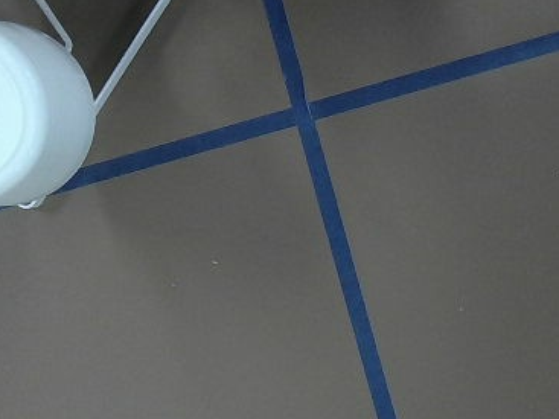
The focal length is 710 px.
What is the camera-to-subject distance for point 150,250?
0.38m

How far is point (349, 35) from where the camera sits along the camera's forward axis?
38.3cm

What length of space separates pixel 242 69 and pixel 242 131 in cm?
3.3

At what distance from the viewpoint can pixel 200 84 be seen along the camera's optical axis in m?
0.38

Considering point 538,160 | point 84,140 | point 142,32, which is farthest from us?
point 538,160

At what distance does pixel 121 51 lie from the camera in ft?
1.23

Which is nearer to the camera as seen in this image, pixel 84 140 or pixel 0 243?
pixel 84 140

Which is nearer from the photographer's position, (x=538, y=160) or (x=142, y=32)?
(x=142, y=32)

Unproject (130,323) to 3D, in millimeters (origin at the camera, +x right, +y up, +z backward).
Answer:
(-82, -62, -380)

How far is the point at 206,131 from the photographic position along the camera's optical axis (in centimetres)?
38.0

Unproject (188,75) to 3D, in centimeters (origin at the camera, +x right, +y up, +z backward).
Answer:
(-4.9, 7.1, -37.8)

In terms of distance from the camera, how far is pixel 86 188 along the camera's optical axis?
1.234ft

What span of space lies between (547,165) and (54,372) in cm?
29.1

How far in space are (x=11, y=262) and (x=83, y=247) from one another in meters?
0.04

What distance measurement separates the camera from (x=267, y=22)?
38.0 cm

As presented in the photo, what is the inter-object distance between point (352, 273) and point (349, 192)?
44mm

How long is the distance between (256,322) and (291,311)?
2.0cm

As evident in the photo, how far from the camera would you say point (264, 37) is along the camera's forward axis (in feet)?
1.25

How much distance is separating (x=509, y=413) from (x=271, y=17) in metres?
0.25

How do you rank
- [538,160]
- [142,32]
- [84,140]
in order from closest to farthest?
[84,140]
[142,32]
[538,160]

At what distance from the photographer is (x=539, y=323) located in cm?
39.5

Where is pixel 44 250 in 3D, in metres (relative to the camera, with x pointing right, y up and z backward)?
(-0.127, -0.022, -0.376)
